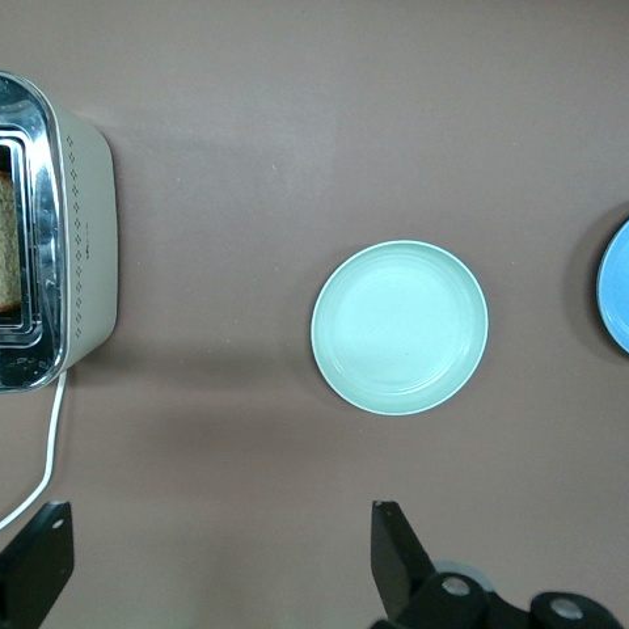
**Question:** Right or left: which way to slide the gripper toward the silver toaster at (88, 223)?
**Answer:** Left.

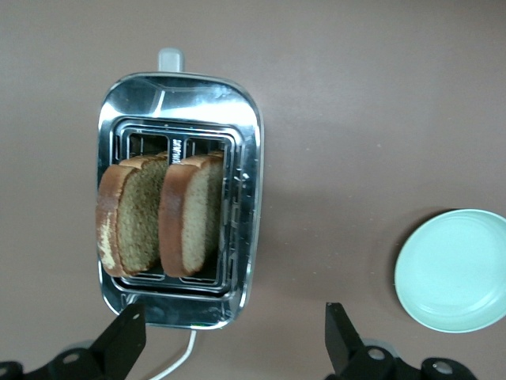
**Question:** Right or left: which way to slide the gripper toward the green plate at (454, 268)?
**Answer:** Right.

